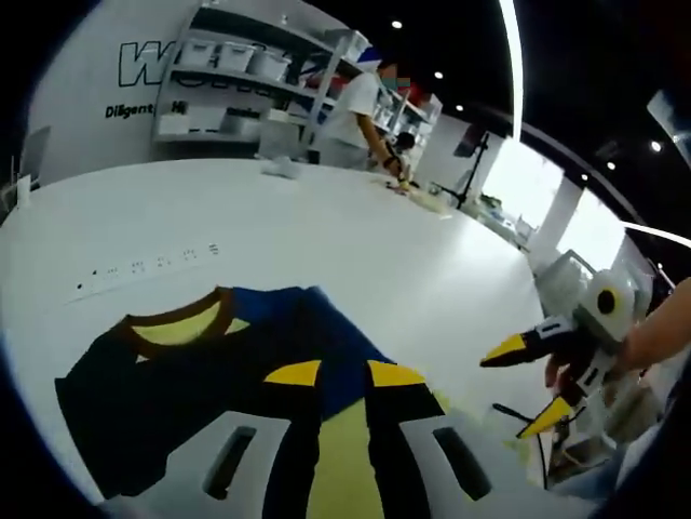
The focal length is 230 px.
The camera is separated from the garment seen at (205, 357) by 0.17 m.
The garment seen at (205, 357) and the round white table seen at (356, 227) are 0.45 m apart.
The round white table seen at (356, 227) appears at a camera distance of 0.55 m.
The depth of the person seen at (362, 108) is 1.14 m.
